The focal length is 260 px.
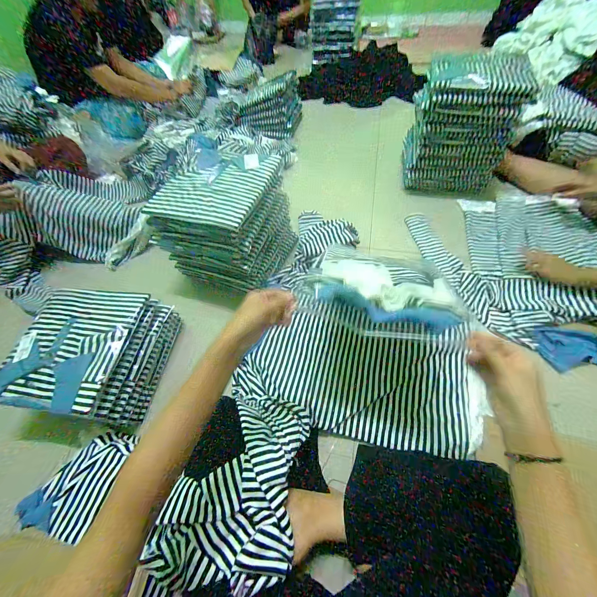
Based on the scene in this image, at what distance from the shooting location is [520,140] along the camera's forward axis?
0.879 m

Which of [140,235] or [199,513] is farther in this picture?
[140,235]

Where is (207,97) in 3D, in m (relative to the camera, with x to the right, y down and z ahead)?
(-0.492, -1.083, 1.412)

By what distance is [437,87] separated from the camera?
2.423 ft

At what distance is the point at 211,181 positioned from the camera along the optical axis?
0.652 metres

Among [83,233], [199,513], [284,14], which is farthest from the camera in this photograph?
[284,14]

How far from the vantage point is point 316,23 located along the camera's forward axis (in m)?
1.404

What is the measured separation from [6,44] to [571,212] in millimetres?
2015

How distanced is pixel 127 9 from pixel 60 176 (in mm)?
1083

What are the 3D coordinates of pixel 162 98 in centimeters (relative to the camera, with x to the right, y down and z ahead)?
(-75.8, -111.9, 146.2)

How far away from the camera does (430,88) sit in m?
0.749

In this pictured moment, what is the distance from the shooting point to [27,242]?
2.784 feet

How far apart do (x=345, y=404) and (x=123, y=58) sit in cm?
193.0

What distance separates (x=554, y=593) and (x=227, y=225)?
675 mm

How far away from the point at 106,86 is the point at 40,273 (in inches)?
39.85

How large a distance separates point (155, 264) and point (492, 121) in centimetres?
112.9

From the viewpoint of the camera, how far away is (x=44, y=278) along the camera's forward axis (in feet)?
2.953

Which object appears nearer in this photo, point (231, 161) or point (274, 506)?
point (274, 506)

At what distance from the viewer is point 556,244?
30.90 inches

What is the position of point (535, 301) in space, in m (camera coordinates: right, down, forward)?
(0.618, 0.007, 0.684)

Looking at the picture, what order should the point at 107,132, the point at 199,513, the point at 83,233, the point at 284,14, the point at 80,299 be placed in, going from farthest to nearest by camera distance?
the point at 284,14
the point at 107,132
the point at 83,233
the point at 80,299
the point at 199,513

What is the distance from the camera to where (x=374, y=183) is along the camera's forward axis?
3.454 ft

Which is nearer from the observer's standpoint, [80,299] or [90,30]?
[80,299]
